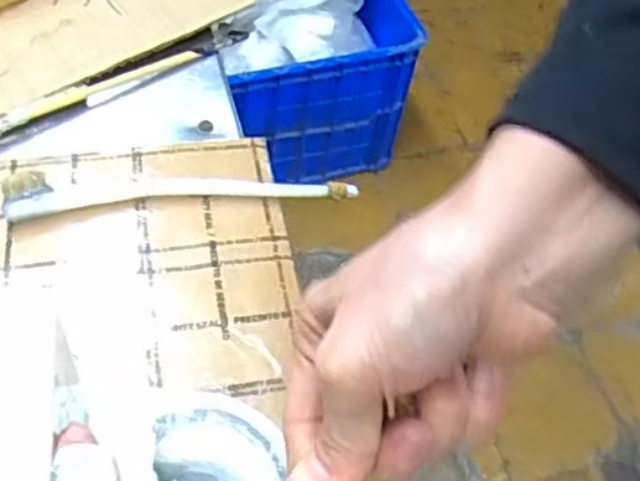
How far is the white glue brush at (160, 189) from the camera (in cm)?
36.6
